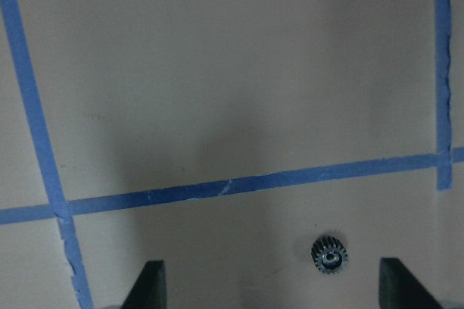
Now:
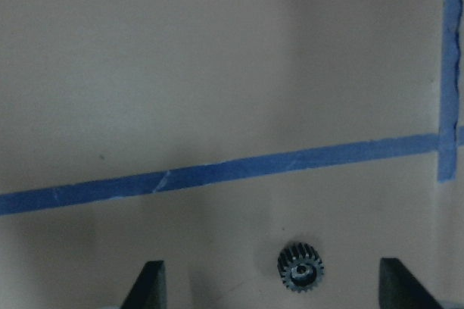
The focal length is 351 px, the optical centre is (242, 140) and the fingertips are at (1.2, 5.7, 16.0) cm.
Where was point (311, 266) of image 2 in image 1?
[338, 254]
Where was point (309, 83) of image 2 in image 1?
[335, 116]
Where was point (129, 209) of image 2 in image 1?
[200, 207]
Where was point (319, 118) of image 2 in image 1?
[342, 142]
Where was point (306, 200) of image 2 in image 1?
[333, 203]
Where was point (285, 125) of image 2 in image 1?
[317, 146]
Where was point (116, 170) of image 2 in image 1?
[192, 178]
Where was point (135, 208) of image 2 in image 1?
[205, 207]
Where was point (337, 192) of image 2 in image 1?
[357, 198]
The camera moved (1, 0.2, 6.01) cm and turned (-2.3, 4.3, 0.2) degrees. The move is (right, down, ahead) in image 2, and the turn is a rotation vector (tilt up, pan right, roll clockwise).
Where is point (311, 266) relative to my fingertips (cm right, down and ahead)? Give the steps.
In image 1: (338, 254)
Lens distortion: small
Corrected for the turn = (338, 254) rotated by (2.3, -4.3, -0.2) degrees = (310, 237)
Disparity in y = 237 - 266 = -29 px
Pixels from centre = 237 - 140 = 97 px
Depth = (focal length * move down - pixels from centre * move ahead) / disparity = (351 * 0.2 - 97 * 6.01) / (-29) = (70.2 - 582.97) / (-29) = -512.77 / (-29) = 17.7 cm
Right of the camera = (x - centre x) * depth / focal length = (311 - 242) * 17.7 / 351 = 3.5 cm
Down from the camera = (y - centre y) * depth / focal length = (266 - 140) * 17.7 / 351 = 6.4 cm
Offset = (right, down, depth) - fingertips = (3.5, 6.4, 17.7) - (1.2, 5.7, 16.0) = (2.3, 0.7, 1.7) cm
Between the fingers? no
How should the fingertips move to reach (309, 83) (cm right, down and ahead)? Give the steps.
In image 1: (335, 116)
Lens distortion: small
Corrected for the turn = (335, 116) rotated by (2.3, -4.3, -0.2) degrees = (307, 102)
Disparity in y = 102 - 83 = 19 px
Pixels from centre = 102 - 140 = -38 px
Depth = (focal length * move down - pixels from centre * move ahead) / disparity = (351 * 0.2 - (-38) * 6.01) / 19 = (70.2 - (-228.38)) / 19 = 298.58 / 19 = 15.7 cm
Right of the camera = (x - centre x) * depth / focal length = (309 - 242) * 15.7 / 351 = 3.0 cm
Down from the camera = (y - centre y) * depth / focal length = (83 - 140) * 15.7 / 351 = -2.5 cm
Offset = (right, down, depth) - fingertips = (3.0, -2.5, 15.7) - (1.2, 5.7, 16.0) = (1.8, -8.2, -0.3) cm
Between the fingers? no
